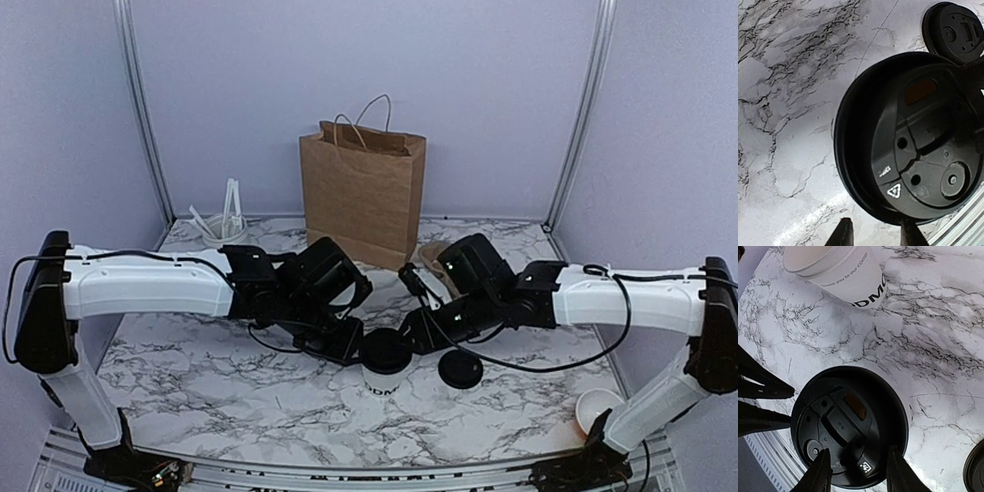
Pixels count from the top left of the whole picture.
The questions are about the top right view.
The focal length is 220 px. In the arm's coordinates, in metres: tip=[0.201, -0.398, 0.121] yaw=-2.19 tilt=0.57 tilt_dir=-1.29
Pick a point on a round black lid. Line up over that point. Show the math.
Round black lid: at (913, 148)
Going straight down, the gripper lands at: (833, 171)
Error right in the image: about 0.014 m
Error up in the image: about 0.038 m
Image right, in the arm's axes = (cos(yaw), sin(yaw)) = (cos(-2.19), sin(-2.19)) = (-0.580, -0.814)
Image up, in the arm's axes = (-sin(yaw), cos(yaw)) = (0.814, -0.580)
Move = error right * image right + error up * image up = 0.014 * (-0.580, -0.814) + 0.038 * (0.814, -0.580) = (0.023, -0.033) m
New position = tip + move = (0.201, -0.398) + (0.023, -0.033) = (0.224, -0.431) m
Length of the move = sqrt(0.023^2 + (-0.033)^2) = 0.040 m
Lined up to begin with (within 0.02 m)? 0.040 >= 0.02, so no
